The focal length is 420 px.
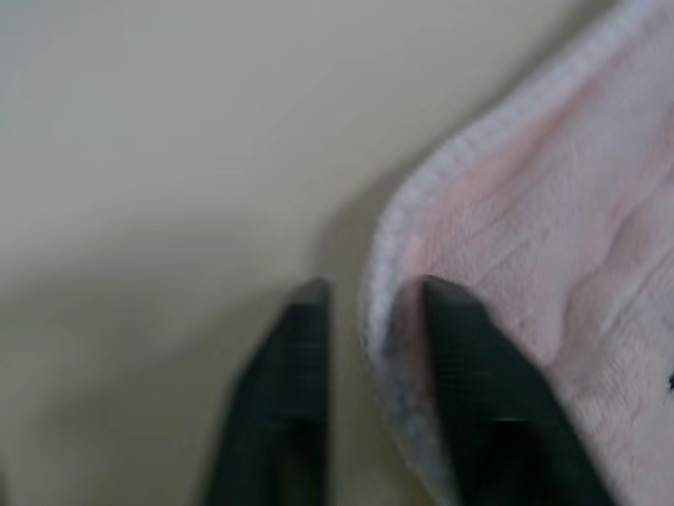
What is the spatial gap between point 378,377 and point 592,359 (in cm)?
5.2

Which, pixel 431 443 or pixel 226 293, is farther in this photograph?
pixel 226 293

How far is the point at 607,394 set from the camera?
0.092m

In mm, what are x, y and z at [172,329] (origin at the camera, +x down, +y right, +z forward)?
(20, -43, 108)

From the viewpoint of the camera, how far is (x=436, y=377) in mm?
77

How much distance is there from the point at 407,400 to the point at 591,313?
0.179ft

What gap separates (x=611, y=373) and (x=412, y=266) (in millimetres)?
52

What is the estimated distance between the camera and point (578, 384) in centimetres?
9.4

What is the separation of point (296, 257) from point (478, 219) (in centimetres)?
5.0

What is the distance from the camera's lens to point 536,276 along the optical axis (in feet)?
0.348

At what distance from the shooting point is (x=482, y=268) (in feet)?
0.348

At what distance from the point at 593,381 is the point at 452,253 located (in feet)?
0.142

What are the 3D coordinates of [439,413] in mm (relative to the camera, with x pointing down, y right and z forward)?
(29, 19, 76)

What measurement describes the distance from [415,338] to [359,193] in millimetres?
43

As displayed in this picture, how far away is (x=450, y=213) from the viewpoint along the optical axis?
108 millimetres

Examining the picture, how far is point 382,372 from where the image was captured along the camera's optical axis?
0.090m

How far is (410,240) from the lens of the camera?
0.345 feet

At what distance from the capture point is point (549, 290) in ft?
0.347

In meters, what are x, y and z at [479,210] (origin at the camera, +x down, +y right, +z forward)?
(-0.012, 0.038, 0.111)
